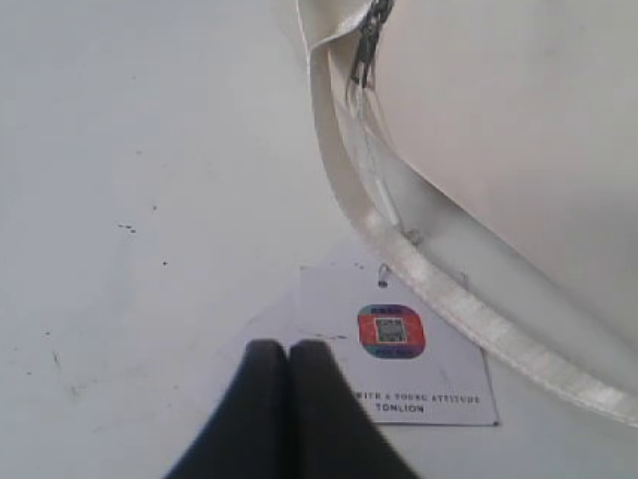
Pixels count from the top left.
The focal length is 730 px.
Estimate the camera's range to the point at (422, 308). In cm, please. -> 30.0 centimeters
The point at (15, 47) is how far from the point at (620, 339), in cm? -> 35.5 centimeters
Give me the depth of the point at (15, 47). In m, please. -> 0.421 meters
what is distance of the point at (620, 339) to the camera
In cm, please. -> 29.5 centimeters
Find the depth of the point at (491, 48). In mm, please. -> 262 millimeters
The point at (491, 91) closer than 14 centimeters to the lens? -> no
